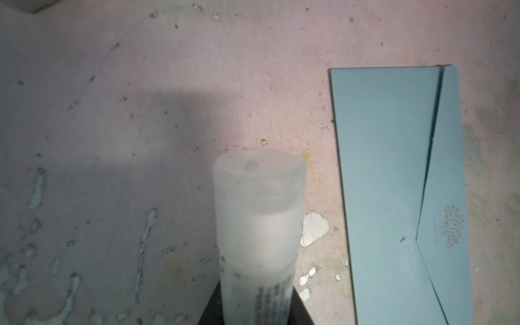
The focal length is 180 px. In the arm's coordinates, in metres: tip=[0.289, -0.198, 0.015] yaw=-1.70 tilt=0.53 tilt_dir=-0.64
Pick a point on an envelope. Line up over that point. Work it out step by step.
Envelope: at (396, 106)
Spot straight below the gripper: (247, 275)
Error right in the picture: about 0.104 m
Error up in the picture: about 0.096 m
Picture right, in the arm's axes = (cos(yaw), sin(yaw)) = (cos(-1.70), sin(-1.70)) = (-0.129, -0.992)
Picture up, in the arm's axes = (-sin(yaw), cos(yaw)) = (0.992, -0.129)
Move = error right * picture right + error up * picture up = 0.104 * (-0.129, -0.992) + 0.096 * (0.992, -0.129) = (0.082, -0.116) m
Target = tip + move = (0.289, -0.198) + (0.082, -0.116) = (0.371, -0.314) m
Length of the move = sqrt(0.082^2 + (-0.116)^2) = 0.142 m
Lined up before moving (within 0.02 m)? 0.142 >= 0.02, so no
